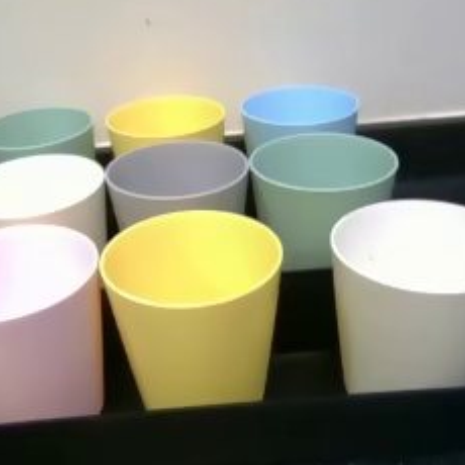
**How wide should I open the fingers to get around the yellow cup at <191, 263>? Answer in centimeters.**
approx. 7cm

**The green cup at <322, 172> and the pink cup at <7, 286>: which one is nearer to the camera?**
the pink cup

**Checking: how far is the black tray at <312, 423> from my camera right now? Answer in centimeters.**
approx. 29cm

